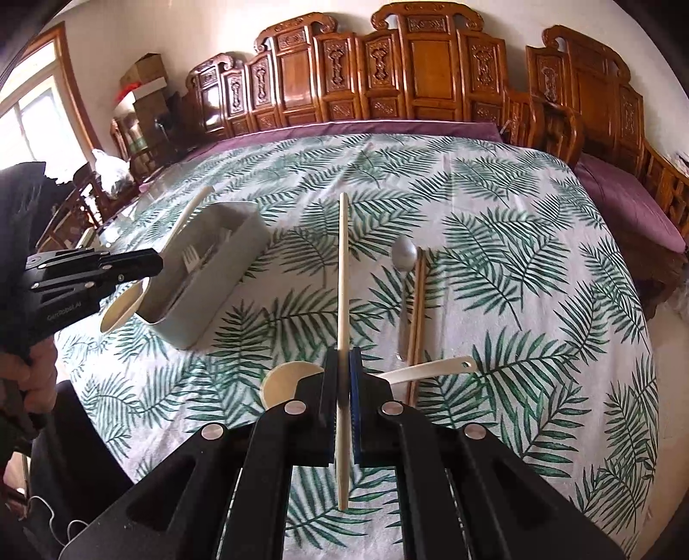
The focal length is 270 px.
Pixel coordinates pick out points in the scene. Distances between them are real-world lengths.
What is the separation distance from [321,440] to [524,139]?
88.7 centimetres

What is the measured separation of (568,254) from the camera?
0.820ft

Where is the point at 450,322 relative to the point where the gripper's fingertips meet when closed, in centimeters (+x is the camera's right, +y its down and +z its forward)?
(9.8, -0.8, 10.1)

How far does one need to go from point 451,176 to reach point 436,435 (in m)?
0.437

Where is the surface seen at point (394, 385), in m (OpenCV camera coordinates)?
(0.042, 0.076, 0.202)

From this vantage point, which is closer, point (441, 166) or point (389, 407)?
point (389, 407)

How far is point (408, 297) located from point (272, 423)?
20.7 centimetres

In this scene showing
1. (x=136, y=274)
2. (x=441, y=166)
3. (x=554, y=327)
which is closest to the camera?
(x=136, y=274)

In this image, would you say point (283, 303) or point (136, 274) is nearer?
point (136, 274)

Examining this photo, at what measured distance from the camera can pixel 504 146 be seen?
0.461 meters

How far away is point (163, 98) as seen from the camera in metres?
1.277

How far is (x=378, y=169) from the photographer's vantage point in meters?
0.446

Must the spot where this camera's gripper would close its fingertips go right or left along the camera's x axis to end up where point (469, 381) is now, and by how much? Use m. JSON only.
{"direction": "right", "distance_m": 0.103}

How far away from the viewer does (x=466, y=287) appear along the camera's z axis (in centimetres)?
25.1

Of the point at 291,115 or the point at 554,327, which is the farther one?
the point at 291,115

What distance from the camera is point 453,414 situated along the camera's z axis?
0.582ft

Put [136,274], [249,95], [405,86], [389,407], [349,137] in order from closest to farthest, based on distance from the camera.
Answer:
[389,407], [136,274], [349,137], [405,86], [249,95]

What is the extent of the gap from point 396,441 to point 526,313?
222 mm

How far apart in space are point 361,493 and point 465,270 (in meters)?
0.235

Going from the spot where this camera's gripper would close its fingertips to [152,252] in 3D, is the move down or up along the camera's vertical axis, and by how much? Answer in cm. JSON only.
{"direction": "up", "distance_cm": 6.7}

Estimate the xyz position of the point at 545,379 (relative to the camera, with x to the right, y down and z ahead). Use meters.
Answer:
(0.177, 0.077, 0.172)

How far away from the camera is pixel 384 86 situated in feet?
3.151

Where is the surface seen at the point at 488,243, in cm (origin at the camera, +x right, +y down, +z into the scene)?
(17.7, -5.8, 28.5)

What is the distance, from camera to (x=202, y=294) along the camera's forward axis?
10.25 inches

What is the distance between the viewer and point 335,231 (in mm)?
344

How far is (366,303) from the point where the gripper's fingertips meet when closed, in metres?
0.135

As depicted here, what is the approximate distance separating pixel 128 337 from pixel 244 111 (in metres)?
1.567
